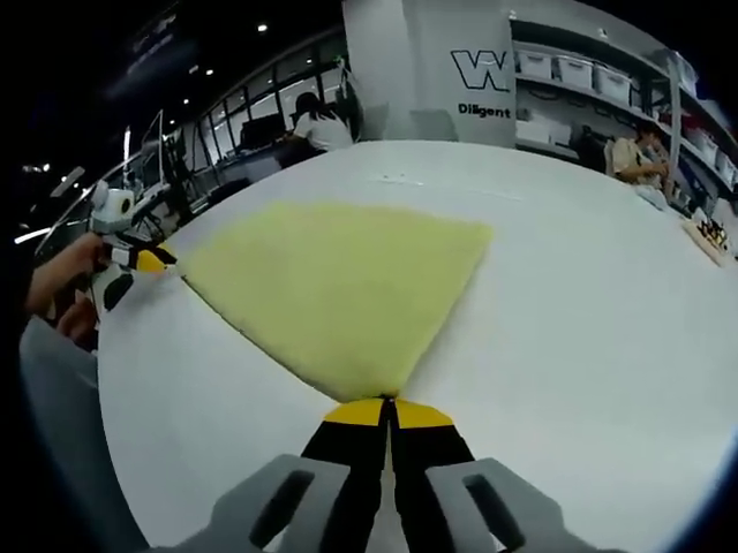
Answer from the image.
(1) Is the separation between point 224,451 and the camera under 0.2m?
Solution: yes
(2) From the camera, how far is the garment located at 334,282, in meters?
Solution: 0.202m
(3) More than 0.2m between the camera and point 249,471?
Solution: no
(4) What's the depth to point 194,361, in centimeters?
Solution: 15.4cm
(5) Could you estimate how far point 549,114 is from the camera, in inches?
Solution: 56.0in
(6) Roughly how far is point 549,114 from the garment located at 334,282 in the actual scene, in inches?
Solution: 101.8in
